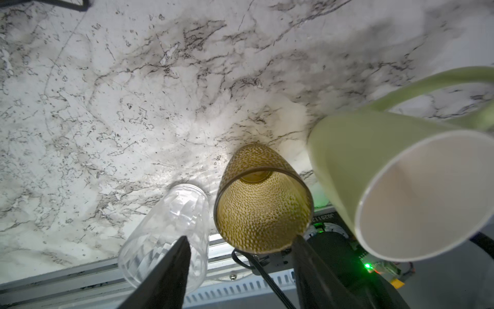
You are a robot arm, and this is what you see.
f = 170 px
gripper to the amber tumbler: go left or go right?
Right
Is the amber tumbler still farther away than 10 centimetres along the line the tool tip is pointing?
No
